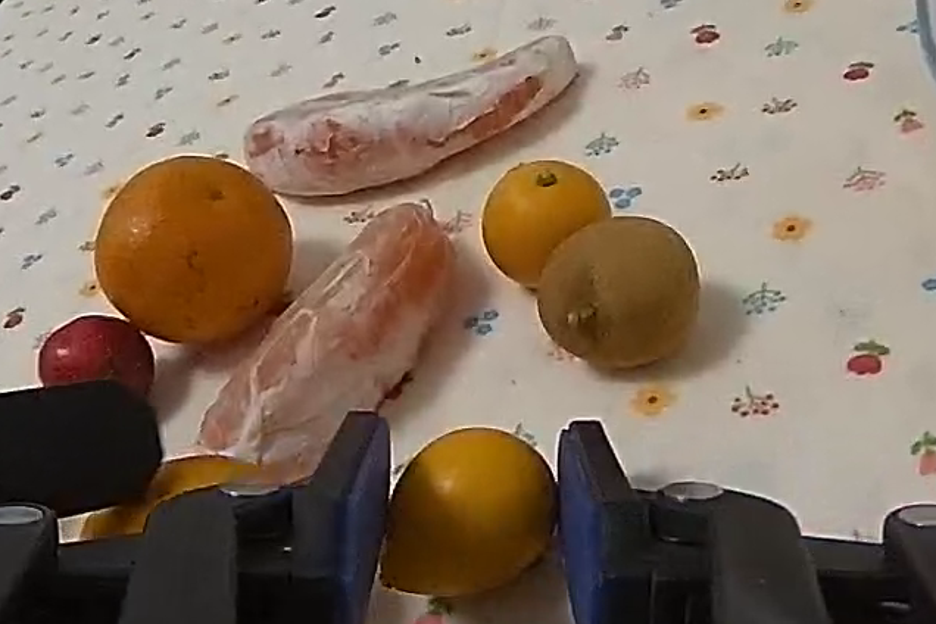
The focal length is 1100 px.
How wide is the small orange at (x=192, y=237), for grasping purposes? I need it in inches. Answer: 1.6
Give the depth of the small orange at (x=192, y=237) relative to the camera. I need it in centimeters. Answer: 22.0
